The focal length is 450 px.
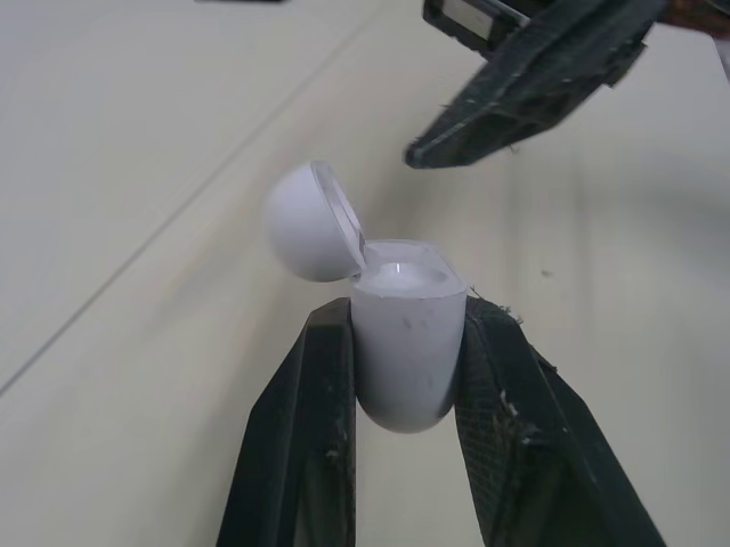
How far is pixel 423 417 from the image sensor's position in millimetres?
79

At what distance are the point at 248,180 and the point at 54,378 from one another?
0.533 feet

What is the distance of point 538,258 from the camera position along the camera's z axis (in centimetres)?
27.6

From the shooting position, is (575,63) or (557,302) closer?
(575,63)

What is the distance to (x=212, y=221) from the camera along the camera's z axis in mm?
273

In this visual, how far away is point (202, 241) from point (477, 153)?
201mm

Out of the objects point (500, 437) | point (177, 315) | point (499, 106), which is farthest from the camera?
point (177, 315)

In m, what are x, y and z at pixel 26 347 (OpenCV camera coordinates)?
(-0.161, 0.035, 0.210)

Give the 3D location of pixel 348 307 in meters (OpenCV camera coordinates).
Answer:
(-0.003, 0.006, 0.083)

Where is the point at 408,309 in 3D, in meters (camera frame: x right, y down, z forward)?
(0.007, 0.006, 0.072)

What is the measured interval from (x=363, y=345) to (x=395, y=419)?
0.015 m

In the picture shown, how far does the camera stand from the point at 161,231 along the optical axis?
263 millimetres

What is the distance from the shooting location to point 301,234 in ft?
0.262

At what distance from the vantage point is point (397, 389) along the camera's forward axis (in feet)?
0.251

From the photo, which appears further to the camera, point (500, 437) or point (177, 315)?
point (177, 315)

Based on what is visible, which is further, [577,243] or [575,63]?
[577,243]

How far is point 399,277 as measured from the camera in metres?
0.082

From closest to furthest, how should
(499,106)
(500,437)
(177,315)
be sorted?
(500,437) → (499,106) → (177,315)

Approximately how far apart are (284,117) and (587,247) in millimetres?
244

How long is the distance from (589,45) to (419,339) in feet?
0.242

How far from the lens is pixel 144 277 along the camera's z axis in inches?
9.50

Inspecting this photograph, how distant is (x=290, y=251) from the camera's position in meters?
0.081
